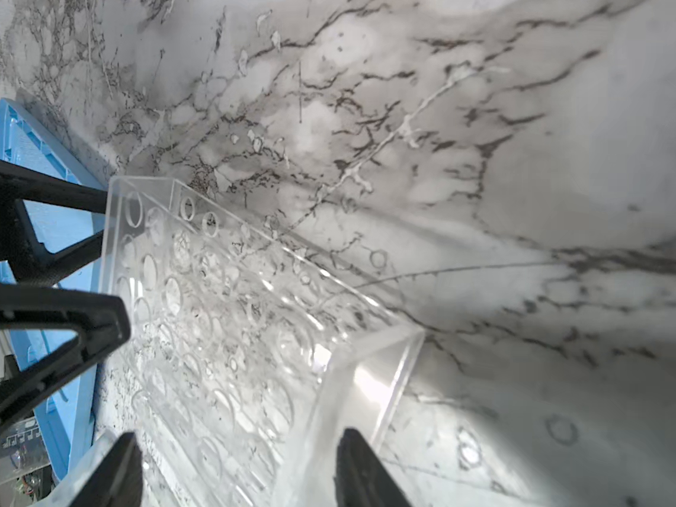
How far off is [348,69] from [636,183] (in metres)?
0.073

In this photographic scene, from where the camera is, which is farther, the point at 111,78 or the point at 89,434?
the point at 89,434

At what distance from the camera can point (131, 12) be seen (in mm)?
203

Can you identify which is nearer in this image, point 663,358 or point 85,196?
point 663,358

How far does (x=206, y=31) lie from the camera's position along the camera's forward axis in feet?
0.537

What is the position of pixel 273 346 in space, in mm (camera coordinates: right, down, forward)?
(-26, 33, 155)

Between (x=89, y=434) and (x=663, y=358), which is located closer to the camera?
(x=663, y=358)

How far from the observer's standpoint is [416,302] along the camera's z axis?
0.394 feet

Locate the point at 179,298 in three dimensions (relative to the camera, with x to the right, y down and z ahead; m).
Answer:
(-0.081, 0.022, 0.192)

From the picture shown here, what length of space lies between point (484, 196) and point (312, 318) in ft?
0.213

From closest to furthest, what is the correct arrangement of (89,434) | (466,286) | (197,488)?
(466,286)
(197,488)
(89,434)

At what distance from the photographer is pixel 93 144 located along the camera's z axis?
0.250m

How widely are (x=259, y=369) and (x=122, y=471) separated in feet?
0.286

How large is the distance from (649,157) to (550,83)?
0.073 feet

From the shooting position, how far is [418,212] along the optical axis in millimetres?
117

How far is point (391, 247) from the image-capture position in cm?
12.3

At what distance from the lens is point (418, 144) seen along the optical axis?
0.115 metres

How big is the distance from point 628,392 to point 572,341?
11 millimetres

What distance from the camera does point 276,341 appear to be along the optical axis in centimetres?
15.3

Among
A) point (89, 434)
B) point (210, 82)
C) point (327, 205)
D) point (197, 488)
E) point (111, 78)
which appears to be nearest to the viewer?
point (327, 205)

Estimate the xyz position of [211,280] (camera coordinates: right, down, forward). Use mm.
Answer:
(-58, 12, 175)

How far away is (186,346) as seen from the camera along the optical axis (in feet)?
0.628

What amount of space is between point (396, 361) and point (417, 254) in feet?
0.097
